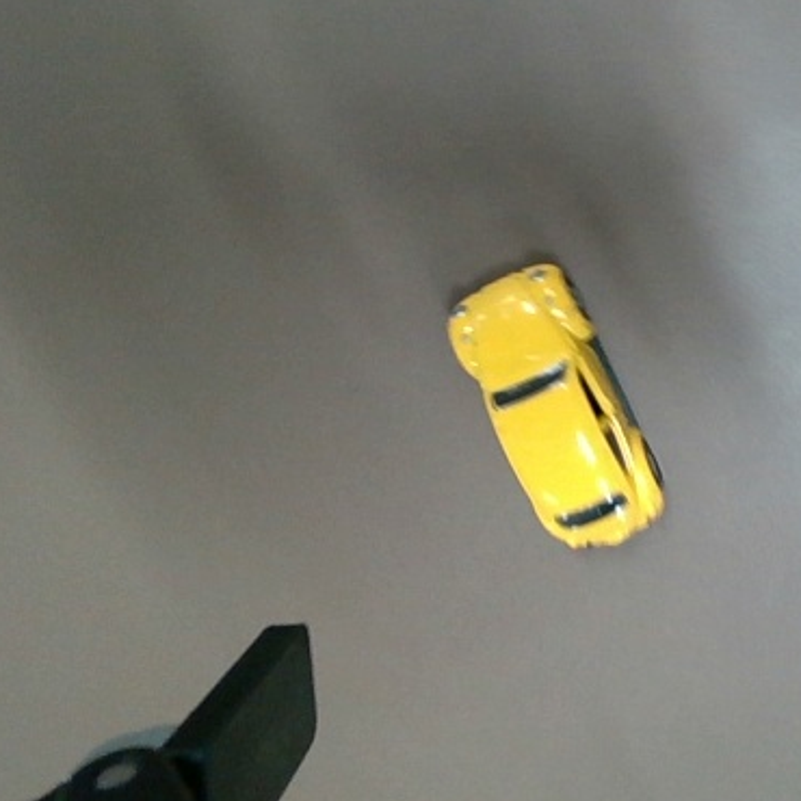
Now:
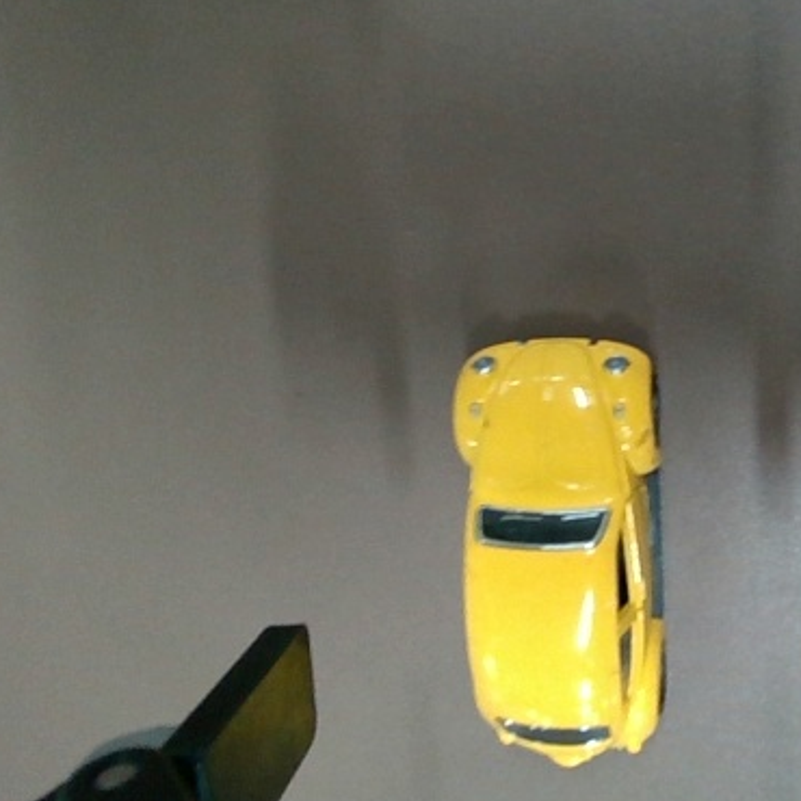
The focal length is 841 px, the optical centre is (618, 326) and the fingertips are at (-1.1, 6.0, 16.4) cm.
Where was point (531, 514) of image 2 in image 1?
[521, 383]
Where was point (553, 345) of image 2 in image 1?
[496, 283]
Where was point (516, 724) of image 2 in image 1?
[569, 515]
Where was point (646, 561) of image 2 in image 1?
[609, 393]
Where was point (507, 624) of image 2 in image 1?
[532, 448]
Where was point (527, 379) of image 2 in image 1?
[489, 309]
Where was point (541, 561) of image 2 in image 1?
[537, 403]
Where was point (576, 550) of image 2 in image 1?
[554, 388]
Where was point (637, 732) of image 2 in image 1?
[648, 498]
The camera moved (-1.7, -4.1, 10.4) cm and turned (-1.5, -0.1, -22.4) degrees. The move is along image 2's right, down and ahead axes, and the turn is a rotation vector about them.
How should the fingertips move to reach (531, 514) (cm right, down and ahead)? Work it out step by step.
Same point in image 1: (521, 383)
Lens distortion: small
Corrected for the turn = (521, 383) rotated by (1.5, 0.1, 22.4) degrees = (512, 321)
Shift in y = 321 − 514 = -193 px
Pixels from centre = 321 − 326 = -5 px
Depth = (focal length × move down − pixels from centre × move ahead) ÷ shift = (841 × (-4.1) − (-5) × 10.4) ÷ (-193) = (-3448.1 − (-52)) ÷ (-193) = -3396.1 ÷ (-193) = 17.6 cm
Right of the camera = (x − centre x) × depth ÷ focal length = (531 − 618) × 17.6 ÷ 841 = -1.8 cm
Down from the camera = (y − centre y) × depth ÷ focal length = (514 − 326) × 17.6 ÷ 841 = 3.9 cm
From the fingertips = (right, down, depth) − fingertips = (-1.8, 3.9, 17.6) − (-1.1, 6.0, 16.4) = (-0.7, -2.1, 1.2) cm
Would the fingertips close on that exact spot? no
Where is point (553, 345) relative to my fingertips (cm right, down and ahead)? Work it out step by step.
Same point in image 1: (496, 283)
Lens distortion: small
Corrected for the turn = (496, 283) rotated by (1.5, 0.1, 22.4) degrees = (527, 218)
Shift in y = 218 − 345 = -127 px
Pixels from centre = 218 − 326 = -108 px
Depth = (focal length × move down − pixels from centre × move ahead) ÷ shift = (841 × (-4.1) − (-108) × 10.4) ÷ (-127) = (-3448.1 − (-1123.2)) ÷ (-127) = -2324.9 ÷ (-127) = 18.3 cm
Right of the camera = (x − centre x) × depth ÷ focal length = (553 − 618) × 18.3 ÷ 841 = -1.4 cm
Down from the camera = (y − centre y) × depth ÷ focal length = (345 − 326) × 18.3 ÷ 841 = 0.4 cm
From the fingertips = (right, down, depth) − fingertips = (-1.4, 0.4, 18.3) − (-1.1, 6.0, 16.4) = (-0.3, -5.6, 1.9) cm
Would the fingertips close on that exact spot? no
